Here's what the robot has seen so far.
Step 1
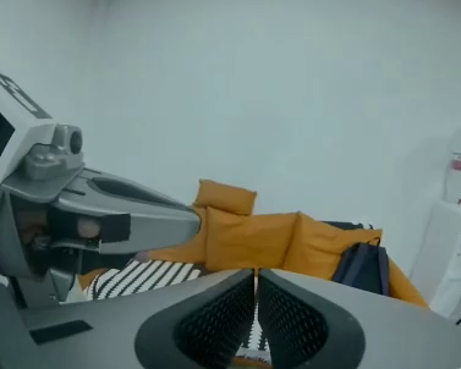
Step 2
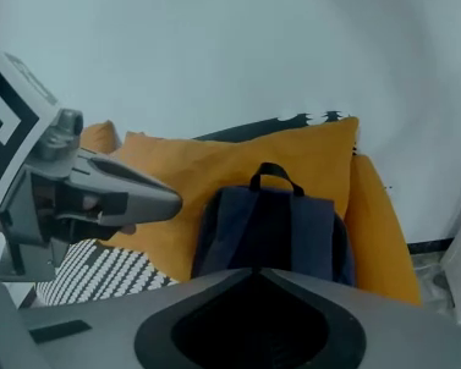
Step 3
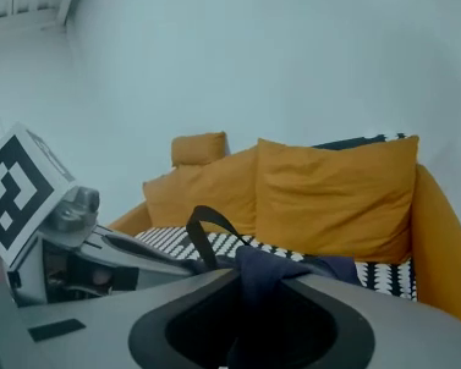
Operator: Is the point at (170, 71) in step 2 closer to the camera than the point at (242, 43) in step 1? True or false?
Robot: True
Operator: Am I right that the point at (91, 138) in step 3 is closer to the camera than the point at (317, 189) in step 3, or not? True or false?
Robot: False
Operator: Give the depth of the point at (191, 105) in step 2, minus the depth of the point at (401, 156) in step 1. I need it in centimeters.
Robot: -32.1 centimetres
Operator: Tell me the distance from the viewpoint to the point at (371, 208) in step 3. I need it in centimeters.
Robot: 39.9 centimetres
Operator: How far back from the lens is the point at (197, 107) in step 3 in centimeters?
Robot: 91.6 centimetres
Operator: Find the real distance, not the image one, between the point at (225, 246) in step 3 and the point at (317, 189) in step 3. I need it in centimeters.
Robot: 46.9 centimetres
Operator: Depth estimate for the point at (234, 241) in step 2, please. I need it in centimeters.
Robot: 23.2 centimetres
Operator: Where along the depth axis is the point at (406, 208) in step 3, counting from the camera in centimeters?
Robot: 35.4 centimetres
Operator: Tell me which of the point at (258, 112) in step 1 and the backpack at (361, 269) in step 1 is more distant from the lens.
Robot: The point at (258, 112) in step 1
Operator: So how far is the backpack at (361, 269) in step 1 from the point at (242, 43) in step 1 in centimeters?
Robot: 143.5 centimetres
